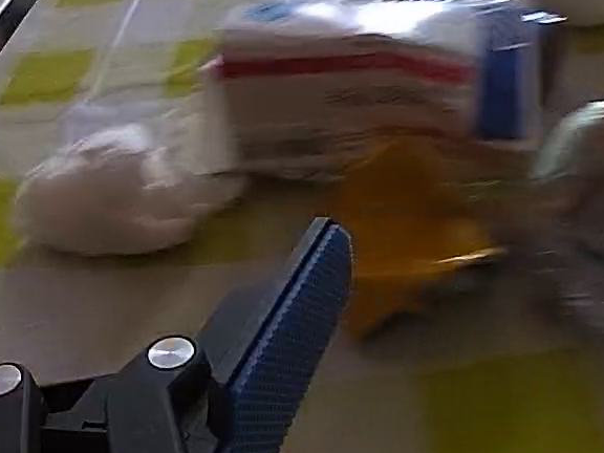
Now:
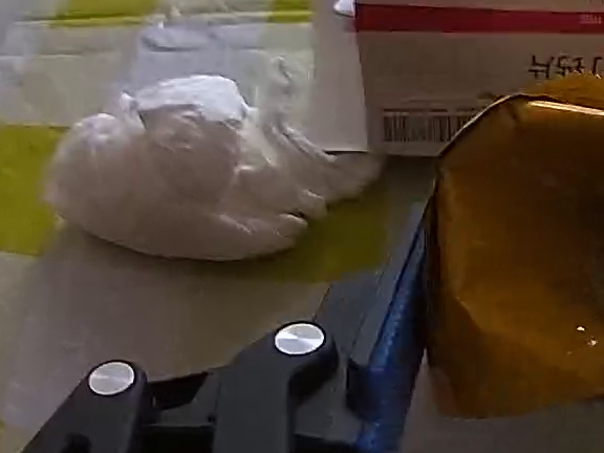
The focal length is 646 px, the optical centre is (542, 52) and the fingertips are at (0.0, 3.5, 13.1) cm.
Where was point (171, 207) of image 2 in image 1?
[102, 217]
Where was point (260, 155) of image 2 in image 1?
[162, 177]
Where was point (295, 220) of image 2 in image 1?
[187, 222]
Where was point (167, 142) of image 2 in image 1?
[98, 172]
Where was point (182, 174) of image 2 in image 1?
[109, 194]
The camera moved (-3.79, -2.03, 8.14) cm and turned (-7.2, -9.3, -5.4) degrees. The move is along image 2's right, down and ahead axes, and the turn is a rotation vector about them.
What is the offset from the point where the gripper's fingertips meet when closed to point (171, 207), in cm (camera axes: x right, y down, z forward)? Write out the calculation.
Same point in image 1: (102, 217)
Lens distortion: too large to triangulate
Depth ≈ 14.7 cm
Right of the camera ≈ -9.8 cm
Down from the camera ≈ 4.1 cm
From the fingertips = (right, down, depth) - fingertips = (-9.8, 4.1, 14.7) - (0.0, 3.5, 13.1) = (-9.8, 0.6, 1.6) cm
Would the fingertips close on that exact spot? no
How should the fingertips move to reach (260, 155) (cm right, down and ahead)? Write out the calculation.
Same point in image 1: (162, 177)
Lens distortion: too large to triangulate
Depth ≈ 15.8 cm
Right of the camera ≈ -7.5 cm
Down from the camera ≈ 2.7 cm
From the fingertips = (right, down, depth) - fingertips = (-7.5, 2.7, 15.8) - (0.0, 3.5, 13.1) = (-7.5, -0.8, 2.7) cm
Would the fingertips close on that exact spot? no
